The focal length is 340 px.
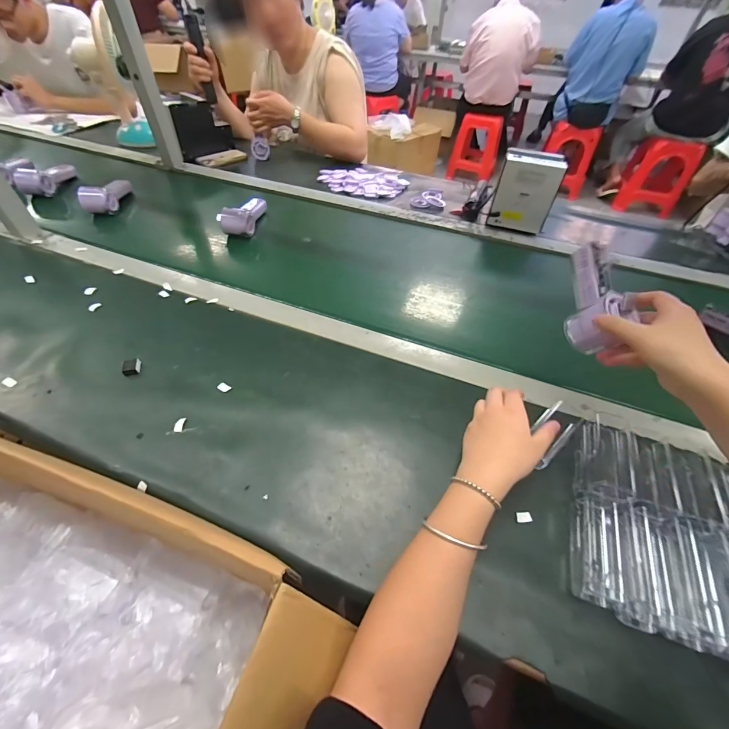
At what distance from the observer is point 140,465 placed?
419 millimetres

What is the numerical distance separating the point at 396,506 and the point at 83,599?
0.360m

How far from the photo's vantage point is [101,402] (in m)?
0.472

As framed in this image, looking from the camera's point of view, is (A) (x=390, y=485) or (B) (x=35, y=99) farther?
(B) (x=35, y=99)

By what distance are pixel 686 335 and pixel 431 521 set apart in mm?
301

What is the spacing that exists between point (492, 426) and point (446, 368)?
167 mm

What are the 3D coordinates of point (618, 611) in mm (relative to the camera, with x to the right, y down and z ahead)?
(248, 241, 328)

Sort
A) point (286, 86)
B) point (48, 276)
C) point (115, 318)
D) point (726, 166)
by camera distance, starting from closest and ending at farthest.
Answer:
point (115, 318)
point (48, 276)
point (726, 166)
point (286, 86)

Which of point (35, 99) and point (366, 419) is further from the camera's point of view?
point (35, 99)

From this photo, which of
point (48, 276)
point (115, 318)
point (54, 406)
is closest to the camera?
point (54, 406)

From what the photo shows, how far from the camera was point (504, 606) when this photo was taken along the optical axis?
13.38 inches

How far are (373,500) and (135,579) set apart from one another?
0.972 feet

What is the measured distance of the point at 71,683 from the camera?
33.6 cm

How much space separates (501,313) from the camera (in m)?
0.674

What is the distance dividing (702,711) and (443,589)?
25.7cm

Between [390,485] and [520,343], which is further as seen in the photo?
[520,343]

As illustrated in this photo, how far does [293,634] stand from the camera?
0.266 metres

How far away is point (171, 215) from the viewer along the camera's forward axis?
92.8cm

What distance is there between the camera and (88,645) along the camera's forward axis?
0.350m

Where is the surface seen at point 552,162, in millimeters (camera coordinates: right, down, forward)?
(393, -422, 704)

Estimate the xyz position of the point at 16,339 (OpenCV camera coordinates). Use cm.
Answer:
(-54.7, -3.9, 53.0)

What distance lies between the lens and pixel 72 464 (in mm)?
417

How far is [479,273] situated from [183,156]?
0.939 meters
